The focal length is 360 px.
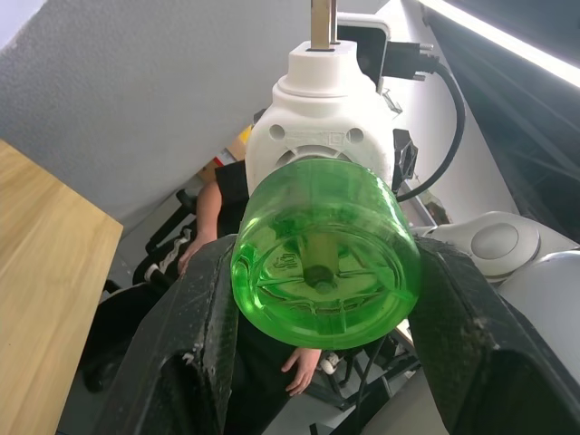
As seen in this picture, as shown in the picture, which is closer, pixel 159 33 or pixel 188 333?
pixel 188 333

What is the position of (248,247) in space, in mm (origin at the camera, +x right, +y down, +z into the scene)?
(-8, 7, 79)

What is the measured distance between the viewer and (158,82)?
0.689 m

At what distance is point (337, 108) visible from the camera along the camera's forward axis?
113 millimetres

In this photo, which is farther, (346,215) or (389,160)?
(389,160)

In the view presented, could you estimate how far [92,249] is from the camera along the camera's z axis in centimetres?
46.2

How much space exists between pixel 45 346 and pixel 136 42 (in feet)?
1.691

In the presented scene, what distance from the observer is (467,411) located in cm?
6.6

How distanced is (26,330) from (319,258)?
13.62 inches

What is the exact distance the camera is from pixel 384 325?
8.5cm

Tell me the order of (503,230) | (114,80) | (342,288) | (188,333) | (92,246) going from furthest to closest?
(114,80) → (92,246) → (503,230) → (342,288) → (188,333)

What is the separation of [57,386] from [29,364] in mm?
29

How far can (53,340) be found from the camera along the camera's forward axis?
329 mm

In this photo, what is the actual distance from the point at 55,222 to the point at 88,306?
12.6cm

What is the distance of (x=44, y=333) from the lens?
32.7 centimetres

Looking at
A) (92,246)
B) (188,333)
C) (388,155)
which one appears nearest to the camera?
(188,333)

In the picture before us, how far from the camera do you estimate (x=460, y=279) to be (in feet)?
0.228

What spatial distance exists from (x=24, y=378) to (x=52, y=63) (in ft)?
1.725

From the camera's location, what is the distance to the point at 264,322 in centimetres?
8.6

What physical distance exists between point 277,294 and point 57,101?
71.9 centimetres

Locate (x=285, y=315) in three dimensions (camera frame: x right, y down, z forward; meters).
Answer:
(0.000, 0.025, 0.087)

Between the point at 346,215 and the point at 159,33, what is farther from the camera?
the point at 159,33

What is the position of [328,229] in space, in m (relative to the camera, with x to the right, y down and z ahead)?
(0.009, 0.003, 0.076)
